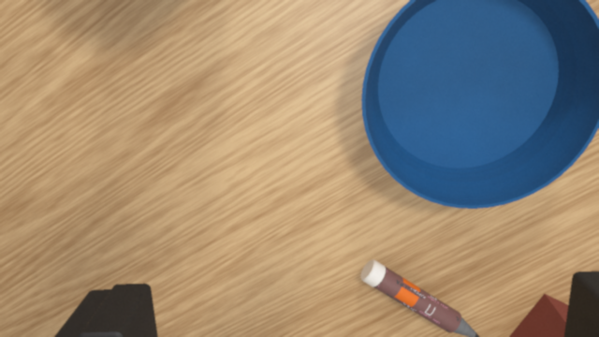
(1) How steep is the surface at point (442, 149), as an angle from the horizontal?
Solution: approximately 0°
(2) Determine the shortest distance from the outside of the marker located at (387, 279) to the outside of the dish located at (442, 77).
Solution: approximately 3.0 inches
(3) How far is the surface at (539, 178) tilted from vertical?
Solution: approximately 14°
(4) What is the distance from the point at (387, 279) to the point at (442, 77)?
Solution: approximately 6.0 inches
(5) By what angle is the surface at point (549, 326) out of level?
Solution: approximately 90°
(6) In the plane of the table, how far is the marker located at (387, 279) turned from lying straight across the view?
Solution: approximately 34°
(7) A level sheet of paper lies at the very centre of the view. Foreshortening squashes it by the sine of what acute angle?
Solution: approximately 69°
